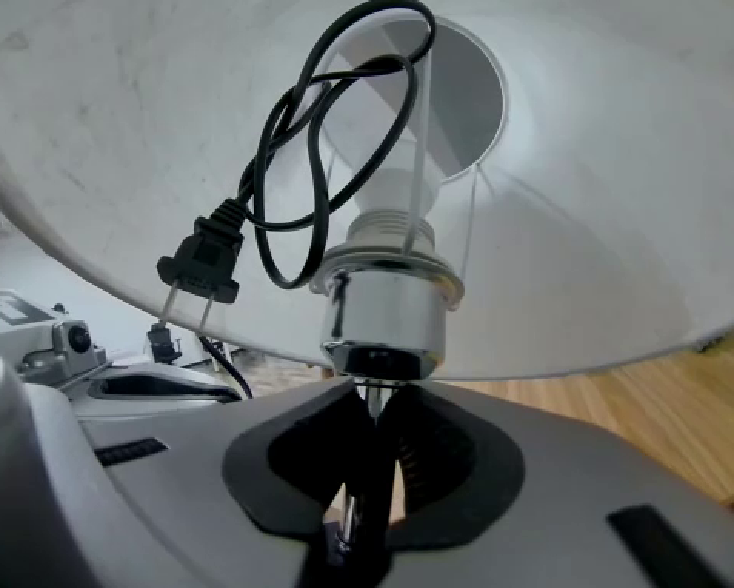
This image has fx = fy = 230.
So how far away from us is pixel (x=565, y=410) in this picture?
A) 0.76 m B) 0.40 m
B
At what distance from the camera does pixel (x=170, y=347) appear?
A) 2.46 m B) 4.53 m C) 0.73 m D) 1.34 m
B
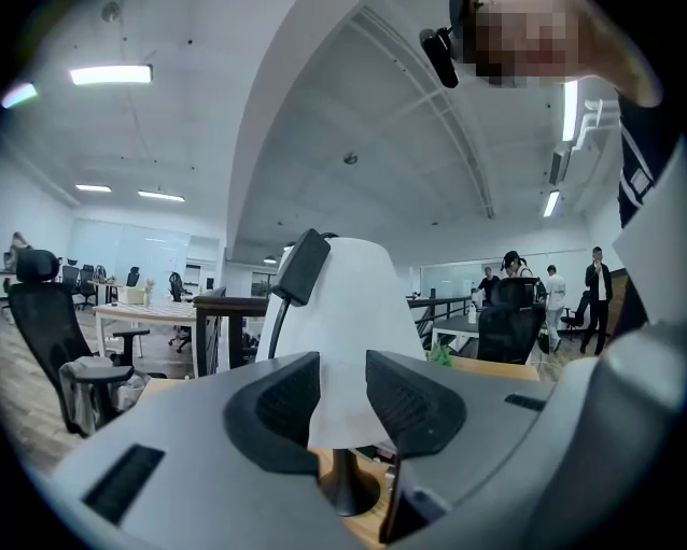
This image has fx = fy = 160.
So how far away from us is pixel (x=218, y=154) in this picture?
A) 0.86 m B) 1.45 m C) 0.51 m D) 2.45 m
D
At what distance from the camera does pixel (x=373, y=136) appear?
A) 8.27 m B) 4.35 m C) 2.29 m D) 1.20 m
C
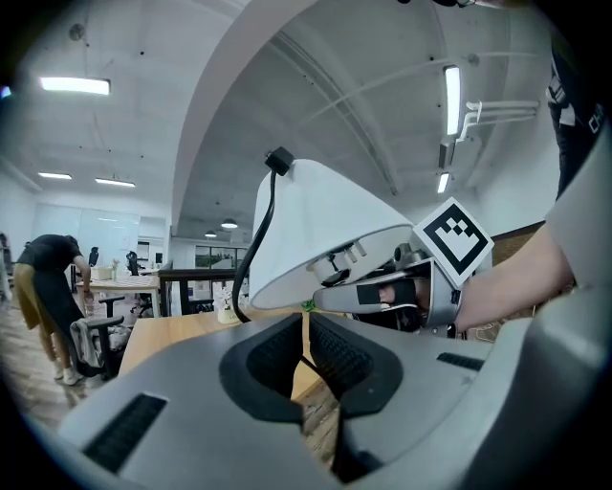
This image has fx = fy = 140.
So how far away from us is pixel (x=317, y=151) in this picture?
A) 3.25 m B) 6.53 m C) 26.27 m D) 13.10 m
A
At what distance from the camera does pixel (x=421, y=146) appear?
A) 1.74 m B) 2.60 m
B
